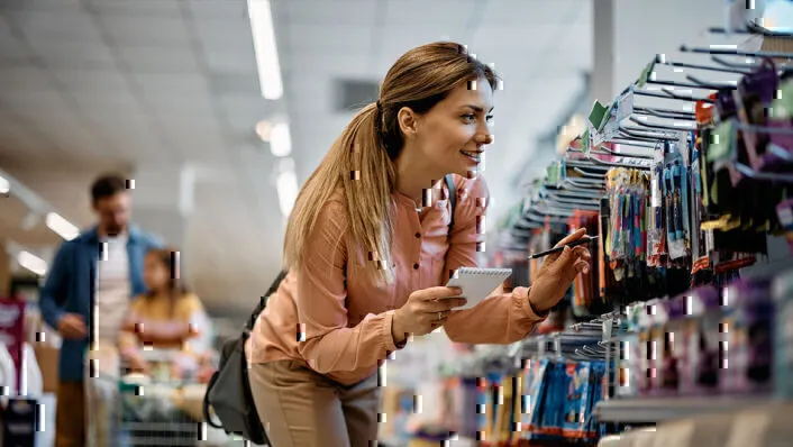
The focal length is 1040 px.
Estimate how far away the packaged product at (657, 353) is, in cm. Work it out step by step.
Edge pixels: (658, 302), (654, 393)
Actual size ≈ 16.3 cm
Size in the image = √((658 - 654)² + (393 - 302)²) = 91 px
Distance = focal length · actual size / size in the image = 1040 · 16.3 / 91 = 186.3 cm
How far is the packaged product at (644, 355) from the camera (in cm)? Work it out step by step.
Edge pixels: (645, 304), (645, 394)
Actual size ≈ 16.7 cm
Size in the image = 394 - 304 = 90 px
Distance = focal length · actual size / size in the image = 1040 · 16.7 / 90 = 193.0 cm
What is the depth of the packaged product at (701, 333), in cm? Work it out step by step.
Edge pixels: (705, 286), (699, 394)
Actual size ≈ 17.1 cm
Size in the image = √((705 - 699)² + (394 - 286)²) = 108 px
Distance = focal length · actual size / size in the image = 1040 · 17.1 / 108 = 164.7 cm
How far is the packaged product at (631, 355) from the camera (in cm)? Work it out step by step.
Edge pixels: (634, 304), (630, 396)
Actual size ≈ 18.3 cm
Size in the image = √((634 - 630)² + (396 - 304)²) = 92 px
Distance = focal length · actual size / size in the image = 1040 · 18.3 / 92 = 206.9 cm
